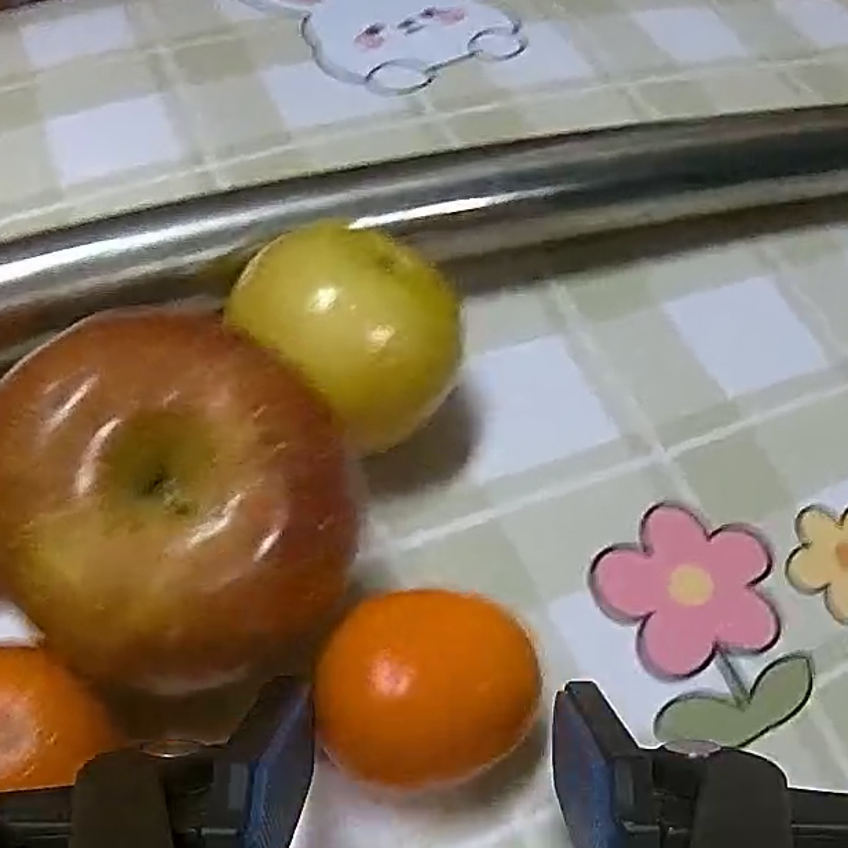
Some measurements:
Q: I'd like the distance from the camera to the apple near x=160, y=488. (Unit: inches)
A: 5.9 inches
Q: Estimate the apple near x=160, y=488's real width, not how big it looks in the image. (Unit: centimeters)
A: 5.6 centimeters
